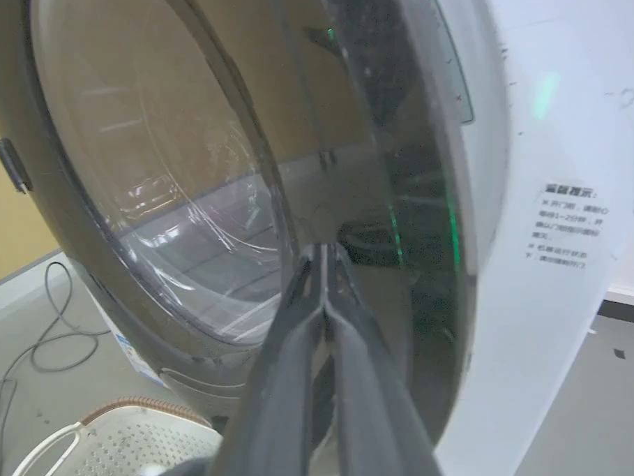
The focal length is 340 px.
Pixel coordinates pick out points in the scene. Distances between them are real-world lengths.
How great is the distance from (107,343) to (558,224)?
894mm

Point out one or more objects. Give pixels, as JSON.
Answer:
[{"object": "door", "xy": [151, 160]}]

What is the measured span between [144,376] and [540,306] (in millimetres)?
730

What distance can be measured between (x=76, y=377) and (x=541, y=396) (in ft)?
2.72

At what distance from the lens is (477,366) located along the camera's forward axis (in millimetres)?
257

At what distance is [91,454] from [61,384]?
0.33m

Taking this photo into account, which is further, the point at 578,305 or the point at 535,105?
the point at 578,305

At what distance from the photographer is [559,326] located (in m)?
0.21

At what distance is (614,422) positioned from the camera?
1.743 ft

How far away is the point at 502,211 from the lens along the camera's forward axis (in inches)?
7.44

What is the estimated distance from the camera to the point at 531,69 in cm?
14.9

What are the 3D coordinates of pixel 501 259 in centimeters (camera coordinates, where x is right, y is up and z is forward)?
(11.0, -1.3, 20.3)

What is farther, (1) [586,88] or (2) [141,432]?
(2) [141,432]

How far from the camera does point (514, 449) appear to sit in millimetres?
289

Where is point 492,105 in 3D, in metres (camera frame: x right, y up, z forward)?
(0.089, 0.068, 0.171)

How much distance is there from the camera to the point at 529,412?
0.849ft

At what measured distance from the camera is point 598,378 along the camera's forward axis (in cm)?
59.9

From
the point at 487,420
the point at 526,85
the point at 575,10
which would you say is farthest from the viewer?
the point at 487,420
